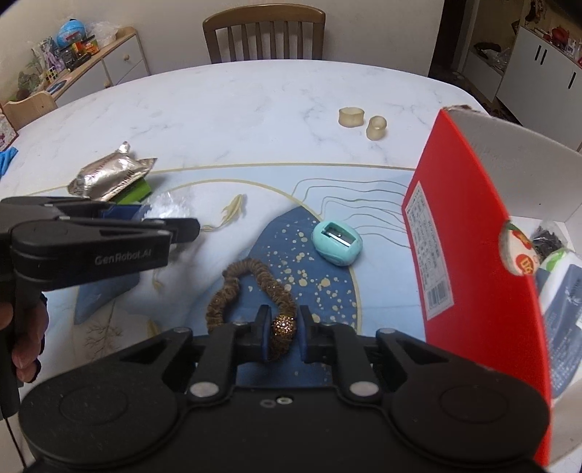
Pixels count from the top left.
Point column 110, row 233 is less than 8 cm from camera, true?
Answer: No
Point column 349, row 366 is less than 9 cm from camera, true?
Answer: Yes
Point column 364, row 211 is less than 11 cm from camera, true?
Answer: No
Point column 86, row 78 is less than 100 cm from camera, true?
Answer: Yes
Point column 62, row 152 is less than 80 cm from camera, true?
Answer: Yes
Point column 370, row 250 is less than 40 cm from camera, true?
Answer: Yes
